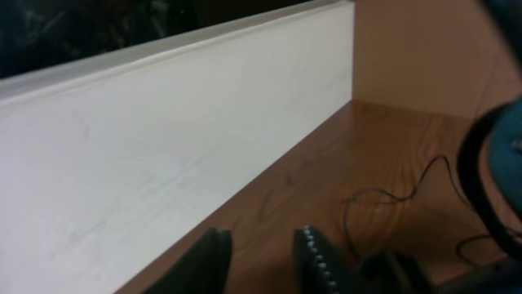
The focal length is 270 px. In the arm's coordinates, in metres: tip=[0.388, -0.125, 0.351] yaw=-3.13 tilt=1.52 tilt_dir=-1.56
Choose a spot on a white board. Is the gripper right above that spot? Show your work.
White board: pixel (180, 139)
Going straight down, the gripper lands: below the image
Gap right in the image ≈ -0.179 m
Gap up in the image ≈ 0.388 m
Image right, in the arm's axes = (cos(yaw), sin(yaw)) = (cos(-3.13), sin(-3.13)) = (-1.000, -0.012)
Image up, in the arm's axes = (-sin(yaw), cos(yaw)) = (0.012, -1.000)
Move = gap right × image right + gap up × image up = -0.179 × (-1.000, -0.012) + 0.388 × (0.012, -1.000) = (0.184, -0.386) m
Goal = tip + move = (0.388, -0.125) + (0.184, -0.386) = (0.572, -0.511) m
Distance to move = √(0.184² + (-0.386)²) = 0.428 m
Lined up (within 0.02 m)? 0.428 ≥ 0.02, so no
